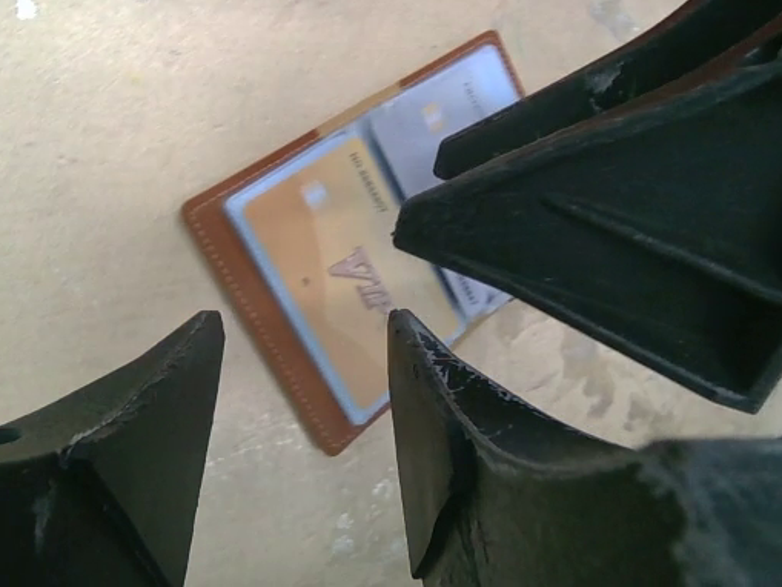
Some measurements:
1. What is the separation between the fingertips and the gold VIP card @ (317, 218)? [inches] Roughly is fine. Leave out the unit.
3
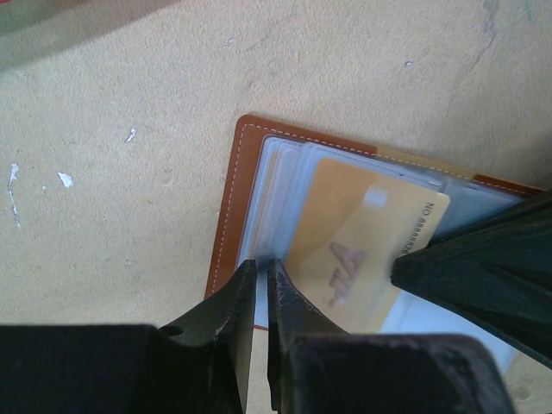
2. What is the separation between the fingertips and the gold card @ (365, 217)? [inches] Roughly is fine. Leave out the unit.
2
